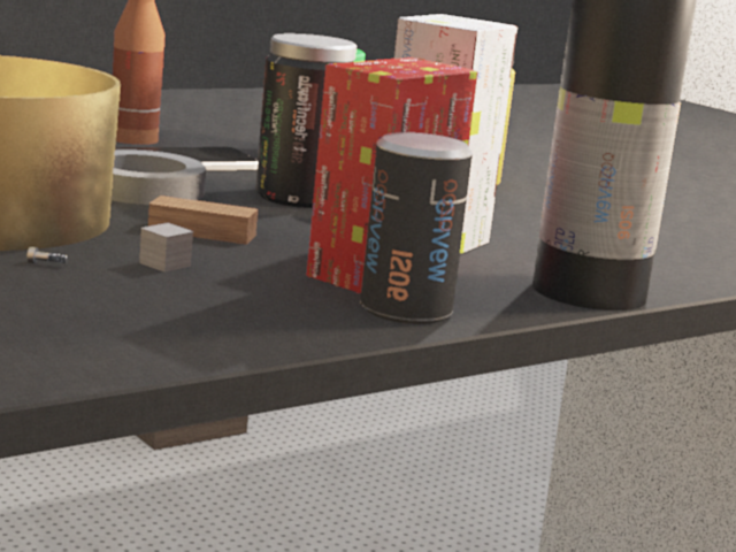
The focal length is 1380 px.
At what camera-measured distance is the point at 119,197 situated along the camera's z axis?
1.193 meters

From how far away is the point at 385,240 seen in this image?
938 millimetres

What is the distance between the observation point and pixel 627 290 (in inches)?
40.60

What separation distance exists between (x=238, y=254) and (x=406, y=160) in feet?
0.686

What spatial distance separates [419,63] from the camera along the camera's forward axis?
104.3 centimetres

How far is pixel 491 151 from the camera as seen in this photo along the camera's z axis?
115.0cm

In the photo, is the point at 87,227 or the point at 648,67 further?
the point at 87,227

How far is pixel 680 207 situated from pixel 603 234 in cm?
41.9

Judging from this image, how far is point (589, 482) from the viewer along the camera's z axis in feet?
7.928

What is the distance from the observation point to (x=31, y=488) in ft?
8.649

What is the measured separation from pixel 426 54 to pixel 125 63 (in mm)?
428

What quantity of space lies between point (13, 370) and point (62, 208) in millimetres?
268

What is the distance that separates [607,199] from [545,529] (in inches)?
63.04

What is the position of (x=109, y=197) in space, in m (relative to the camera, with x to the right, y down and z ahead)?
(-0.207, -0.063, 1.103)

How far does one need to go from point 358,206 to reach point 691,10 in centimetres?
27.5

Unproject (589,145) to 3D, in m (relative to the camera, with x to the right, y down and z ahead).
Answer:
(0.160, -0.094, 1.002)

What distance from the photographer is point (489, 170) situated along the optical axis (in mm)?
1155

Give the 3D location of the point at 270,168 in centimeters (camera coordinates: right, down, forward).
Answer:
(-8.7, -9.6, 123.5)

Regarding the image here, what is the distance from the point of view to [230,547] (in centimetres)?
249.3
